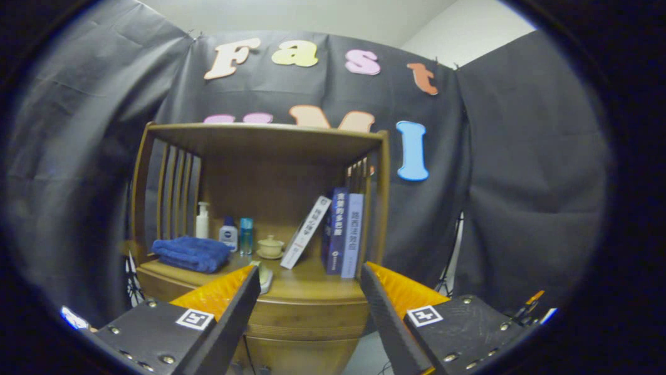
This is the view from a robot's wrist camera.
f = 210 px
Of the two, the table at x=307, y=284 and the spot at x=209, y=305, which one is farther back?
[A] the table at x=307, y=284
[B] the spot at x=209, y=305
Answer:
A
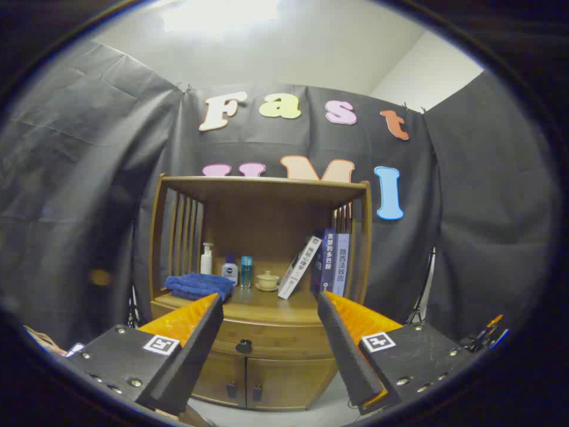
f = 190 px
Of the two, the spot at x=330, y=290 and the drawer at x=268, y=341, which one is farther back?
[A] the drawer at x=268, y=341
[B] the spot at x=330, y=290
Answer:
B
